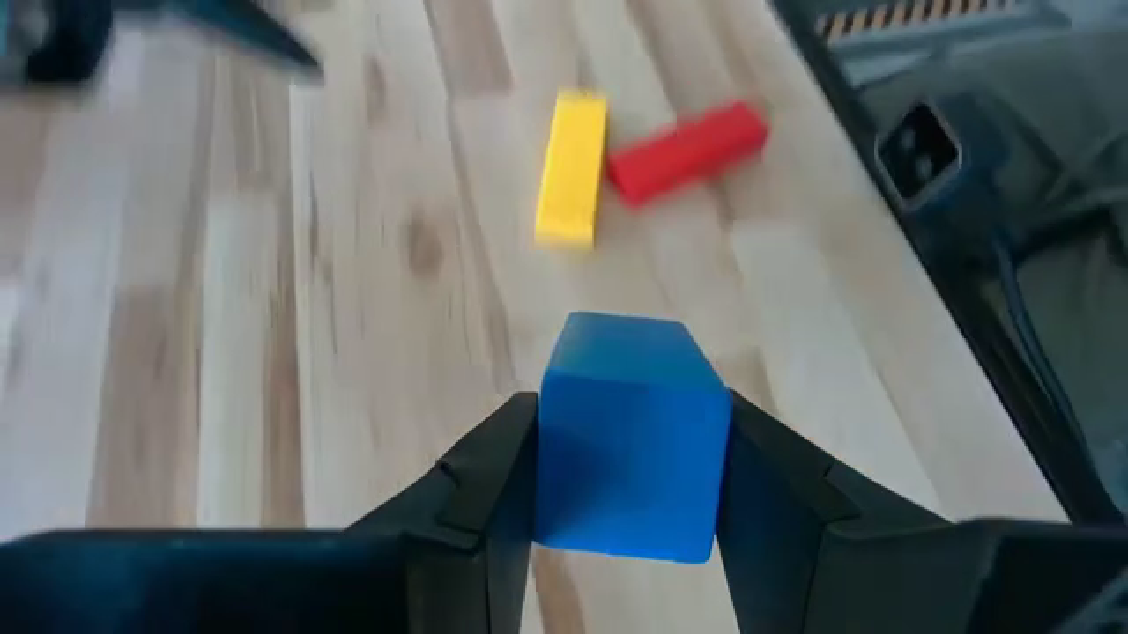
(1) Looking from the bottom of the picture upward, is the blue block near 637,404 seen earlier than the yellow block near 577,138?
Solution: yes
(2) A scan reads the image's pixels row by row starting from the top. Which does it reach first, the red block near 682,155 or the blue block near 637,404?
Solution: the red block
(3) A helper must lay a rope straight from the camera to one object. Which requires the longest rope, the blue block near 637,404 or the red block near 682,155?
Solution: the red block
